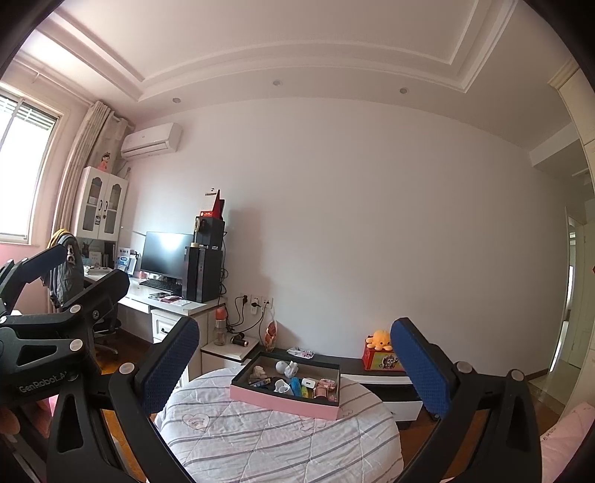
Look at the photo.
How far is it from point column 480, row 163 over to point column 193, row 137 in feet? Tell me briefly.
Straight line: 9.4 feet.
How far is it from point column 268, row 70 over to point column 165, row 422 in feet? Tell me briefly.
Straight line: 7.2 feet.
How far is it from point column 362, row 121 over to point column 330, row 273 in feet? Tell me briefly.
Straight line: 4.4 feet.
